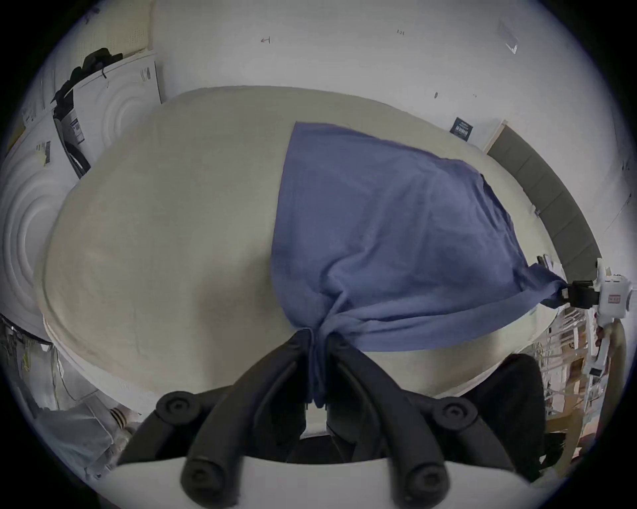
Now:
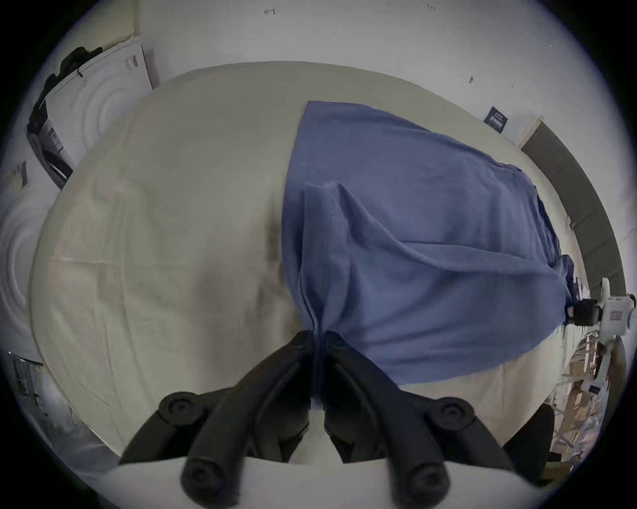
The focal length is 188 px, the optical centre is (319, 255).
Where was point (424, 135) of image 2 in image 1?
[376, 142]
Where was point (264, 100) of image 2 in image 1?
[266, 121]
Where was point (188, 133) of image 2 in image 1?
[215, 139]
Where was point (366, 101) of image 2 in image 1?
[338, 122]
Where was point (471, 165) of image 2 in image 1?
[413, 160]
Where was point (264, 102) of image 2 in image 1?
[267, 123]
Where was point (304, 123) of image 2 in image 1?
[295, 137]
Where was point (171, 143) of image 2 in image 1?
[203, 145]
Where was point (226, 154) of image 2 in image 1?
[247, 154]
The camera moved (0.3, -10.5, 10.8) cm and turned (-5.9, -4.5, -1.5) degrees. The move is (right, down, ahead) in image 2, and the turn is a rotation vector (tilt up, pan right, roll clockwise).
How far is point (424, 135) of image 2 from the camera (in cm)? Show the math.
Same point in image 1: (376, 142)
Lens distortion: too large to triangulate
Depth by eye ≈ 22.4 cm
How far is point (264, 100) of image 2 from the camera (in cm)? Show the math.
Same point in image 1: (266, 121)
Lens distortion: too large to triangulate
Depth by eye ≈ 25.1 cm
